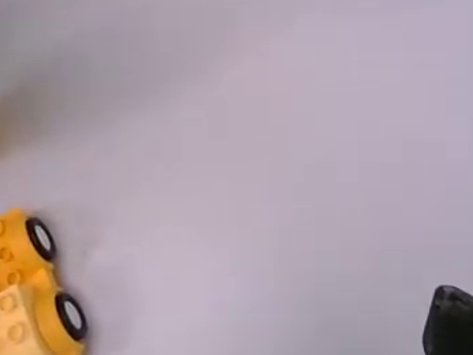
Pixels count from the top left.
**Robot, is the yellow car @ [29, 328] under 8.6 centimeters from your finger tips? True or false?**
False

